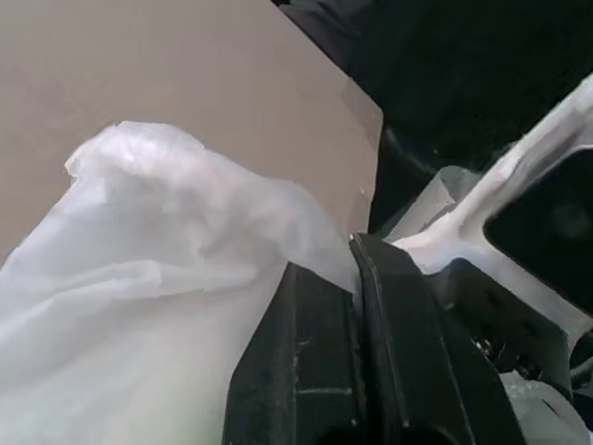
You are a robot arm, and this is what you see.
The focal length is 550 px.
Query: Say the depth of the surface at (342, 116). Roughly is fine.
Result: 606 millimetres, roughly.
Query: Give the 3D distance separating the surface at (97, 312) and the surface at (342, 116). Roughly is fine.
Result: Around 539 millimetres.
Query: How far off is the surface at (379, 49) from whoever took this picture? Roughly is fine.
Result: Approximately 944 millimetres.
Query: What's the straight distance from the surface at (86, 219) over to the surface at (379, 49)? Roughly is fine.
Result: Roughly 914 millimetres in a straight line.
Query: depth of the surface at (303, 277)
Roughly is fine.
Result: It's about 80 millimetres away.
